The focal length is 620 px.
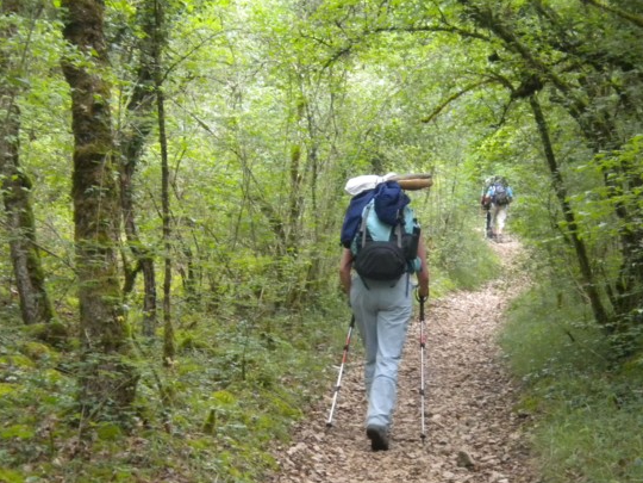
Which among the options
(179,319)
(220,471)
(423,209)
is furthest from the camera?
(423,209)

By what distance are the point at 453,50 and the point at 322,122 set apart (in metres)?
2.46

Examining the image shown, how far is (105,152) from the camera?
4574 mm

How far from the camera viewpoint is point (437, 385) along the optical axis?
27.1ft

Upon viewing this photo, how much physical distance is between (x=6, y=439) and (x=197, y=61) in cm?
542

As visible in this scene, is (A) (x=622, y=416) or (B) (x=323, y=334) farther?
(B) (x=323, y=334)

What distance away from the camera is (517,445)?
580 centimetres

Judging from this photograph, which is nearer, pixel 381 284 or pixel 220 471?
pixel 220 471

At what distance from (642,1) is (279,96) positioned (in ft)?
19.7

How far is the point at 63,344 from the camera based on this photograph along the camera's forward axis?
6784 millimetres

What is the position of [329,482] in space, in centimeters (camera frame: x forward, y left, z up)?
(521, -7, -203)

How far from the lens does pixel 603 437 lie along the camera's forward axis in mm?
4964

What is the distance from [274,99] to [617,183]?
19.3 feet

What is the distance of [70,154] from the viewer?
737 cm

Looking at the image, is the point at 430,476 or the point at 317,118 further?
the point at 317,118

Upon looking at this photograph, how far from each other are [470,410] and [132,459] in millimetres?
4180

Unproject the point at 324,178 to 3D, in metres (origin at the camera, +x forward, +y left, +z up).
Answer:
(10.68, -0.05, 1.08)

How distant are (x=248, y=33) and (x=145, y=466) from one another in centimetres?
711

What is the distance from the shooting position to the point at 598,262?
7.77m

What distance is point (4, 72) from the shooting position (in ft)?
14.2

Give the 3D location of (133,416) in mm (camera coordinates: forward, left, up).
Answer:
(4702, 1415, -1322)

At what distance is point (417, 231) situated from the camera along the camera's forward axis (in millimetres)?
6056

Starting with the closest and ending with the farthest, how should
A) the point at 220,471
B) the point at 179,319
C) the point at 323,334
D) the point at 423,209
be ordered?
1. the point at 220,471
2. the point at 179,319
3. the point at 323,334
4. the point at 423,209
